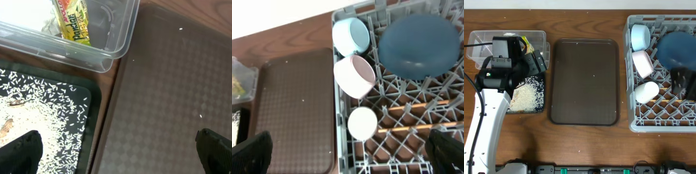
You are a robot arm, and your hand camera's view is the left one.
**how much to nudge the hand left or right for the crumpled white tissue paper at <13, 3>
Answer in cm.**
16.0cm left

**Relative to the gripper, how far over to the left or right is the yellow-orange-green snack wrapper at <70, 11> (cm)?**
7.3cm left

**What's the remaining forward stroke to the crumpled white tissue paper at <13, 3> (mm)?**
about 219mm

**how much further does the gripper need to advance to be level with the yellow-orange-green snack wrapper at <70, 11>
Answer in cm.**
about 21.9cm

